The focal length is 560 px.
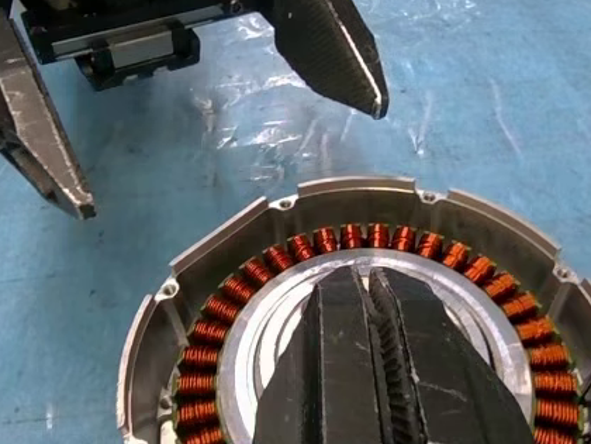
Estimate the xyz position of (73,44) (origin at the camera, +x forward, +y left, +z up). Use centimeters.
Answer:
(15.6, 6.2, 5.0)

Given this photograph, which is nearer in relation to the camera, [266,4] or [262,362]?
[262,362]

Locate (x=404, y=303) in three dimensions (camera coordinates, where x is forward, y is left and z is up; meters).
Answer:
(0.079, -0.016, -0.012)

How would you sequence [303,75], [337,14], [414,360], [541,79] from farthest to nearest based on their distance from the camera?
[541,79]
[303,75]
[337,14]
[414,360]

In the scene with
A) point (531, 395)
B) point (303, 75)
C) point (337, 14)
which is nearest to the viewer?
point (531, 395)

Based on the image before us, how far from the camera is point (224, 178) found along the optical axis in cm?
19.4

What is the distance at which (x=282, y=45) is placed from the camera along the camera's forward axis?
0.165 meters

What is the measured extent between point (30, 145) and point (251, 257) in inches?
2.10

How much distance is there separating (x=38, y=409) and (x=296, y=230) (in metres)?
0.079

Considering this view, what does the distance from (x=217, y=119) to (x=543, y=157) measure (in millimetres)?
121

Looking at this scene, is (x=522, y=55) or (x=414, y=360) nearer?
(x=414, y=360)

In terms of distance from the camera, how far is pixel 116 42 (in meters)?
0.159

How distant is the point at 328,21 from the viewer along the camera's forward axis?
0.461 ft

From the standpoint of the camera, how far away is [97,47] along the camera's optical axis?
158 millimetres

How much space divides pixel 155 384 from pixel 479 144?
0.141 meters

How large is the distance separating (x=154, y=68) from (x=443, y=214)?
0.324 feet

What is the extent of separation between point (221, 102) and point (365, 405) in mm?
182

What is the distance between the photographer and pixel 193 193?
0.621 ft

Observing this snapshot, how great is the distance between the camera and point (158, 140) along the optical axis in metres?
0.211

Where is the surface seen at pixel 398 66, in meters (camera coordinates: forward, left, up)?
(0.238, -0.044, 0.066)

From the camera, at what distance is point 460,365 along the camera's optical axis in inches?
2.70

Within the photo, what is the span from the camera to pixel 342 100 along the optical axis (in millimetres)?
148
